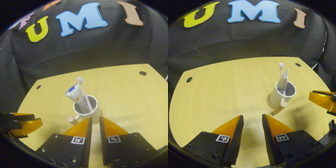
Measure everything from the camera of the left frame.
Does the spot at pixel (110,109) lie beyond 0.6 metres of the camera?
No.

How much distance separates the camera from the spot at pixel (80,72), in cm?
65.8 centimetres.

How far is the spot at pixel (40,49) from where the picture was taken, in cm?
57.1 centimetres.

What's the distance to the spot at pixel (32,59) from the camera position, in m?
0.649 metres.

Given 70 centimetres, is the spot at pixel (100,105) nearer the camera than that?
Yes.

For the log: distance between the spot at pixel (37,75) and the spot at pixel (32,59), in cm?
22.5 centimetres.

